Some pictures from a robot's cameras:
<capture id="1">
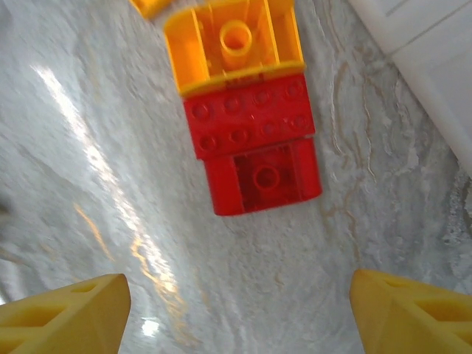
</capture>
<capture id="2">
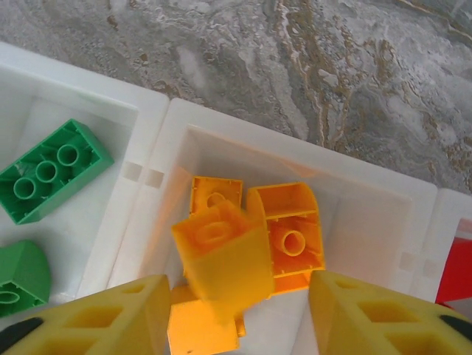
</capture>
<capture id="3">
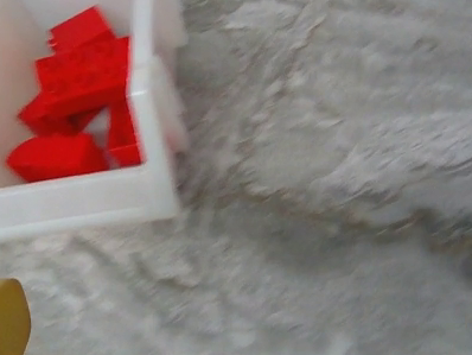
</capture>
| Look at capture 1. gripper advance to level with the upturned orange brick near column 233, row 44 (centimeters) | 7.1 |
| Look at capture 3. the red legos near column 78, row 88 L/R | left |
